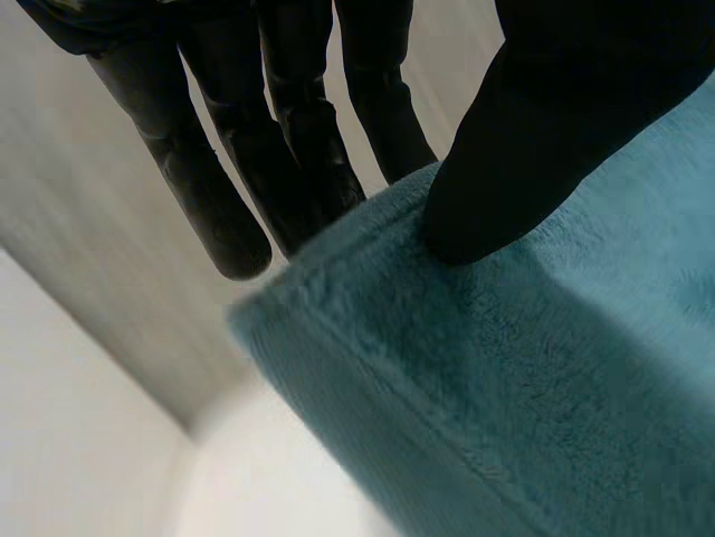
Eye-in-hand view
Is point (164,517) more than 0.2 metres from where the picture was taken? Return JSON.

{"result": true}

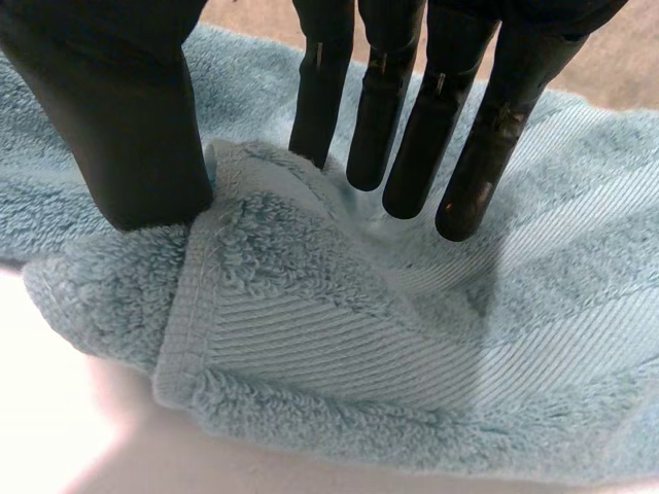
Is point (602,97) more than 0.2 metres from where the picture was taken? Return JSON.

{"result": true}

